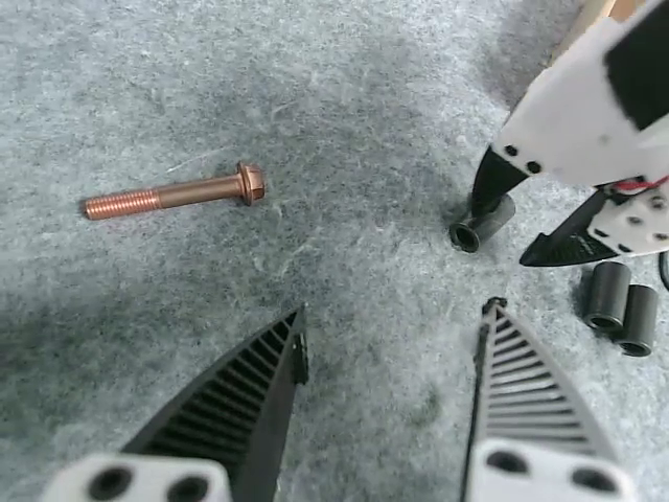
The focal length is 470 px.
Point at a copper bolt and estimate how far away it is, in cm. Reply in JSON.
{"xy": [247, 185], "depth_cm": 21.0}
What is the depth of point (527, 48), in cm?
31.8
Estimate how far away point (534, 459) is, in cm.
7.2
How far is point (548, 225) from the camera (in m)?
0.265
